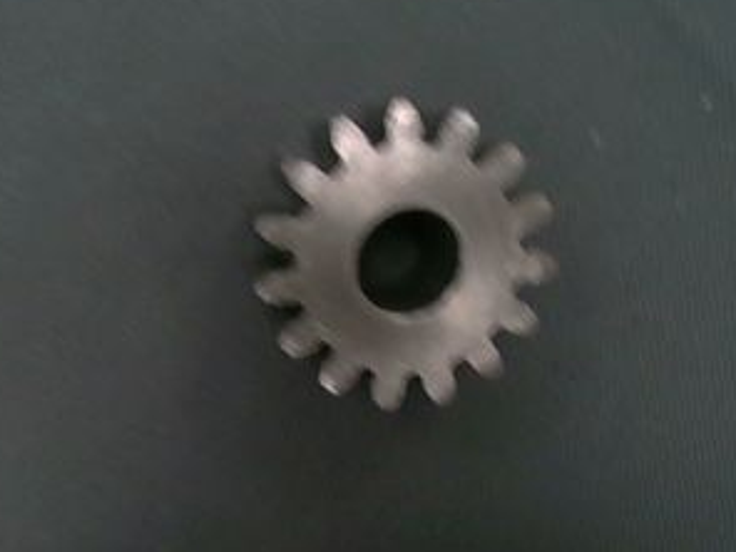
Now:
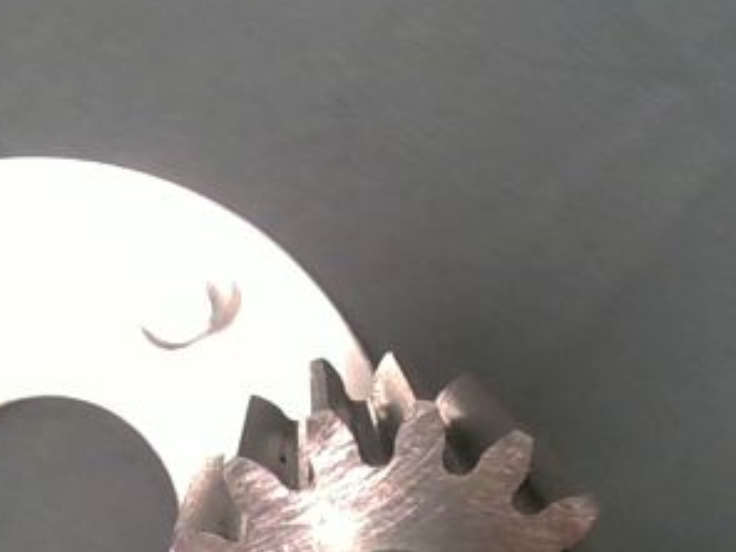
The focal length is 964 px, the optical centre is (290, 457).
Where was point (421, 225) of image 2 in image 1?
out of view
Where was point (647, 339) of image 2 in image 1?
out of view
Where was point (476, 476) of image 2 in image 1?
moved
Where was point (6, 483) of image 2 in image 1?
out of view
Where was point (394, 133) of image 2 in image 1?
out of view
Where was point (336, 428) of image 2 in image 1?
moved
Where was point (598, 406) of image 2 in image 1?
out of view
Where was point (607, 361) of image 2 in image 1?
out of view
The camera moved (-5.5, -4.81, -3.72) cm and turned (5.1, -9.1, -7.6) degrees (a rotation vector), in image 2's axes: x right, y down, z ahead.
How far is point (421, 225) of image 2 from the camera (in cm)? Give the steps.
In image 1: out of view, so can't triangulate
Estimated depth ≈ 17.8 cm
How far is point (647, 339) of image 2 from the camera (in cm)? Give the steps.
In image 1: out of view, so can't triangulate
Estimated depth ≈ 18.0 cm
